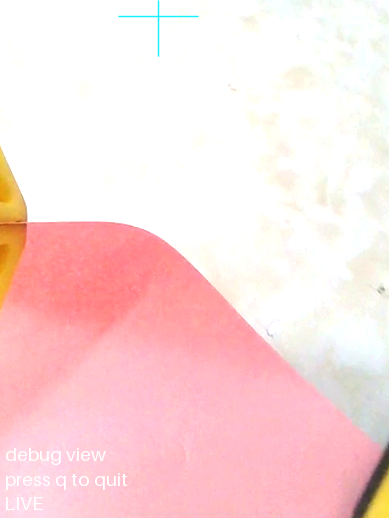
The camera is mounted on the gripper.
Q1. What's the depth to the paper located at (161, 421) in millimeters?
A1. It's 119 mm away.

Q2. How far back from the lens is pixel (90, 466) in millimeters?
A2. Its depth is about 108 mm.

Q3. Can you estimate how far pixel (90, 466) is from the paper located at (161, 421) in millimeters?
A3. My estimate is 21 mm.

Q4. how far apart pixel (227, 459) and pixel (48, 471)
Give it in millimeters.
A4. roughly 46 mm

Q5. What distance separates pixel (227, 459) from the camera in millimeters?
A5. I'd estimate 122 mm.

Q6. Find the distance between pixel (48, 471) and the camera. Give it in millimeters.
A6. Close to 105 mm.

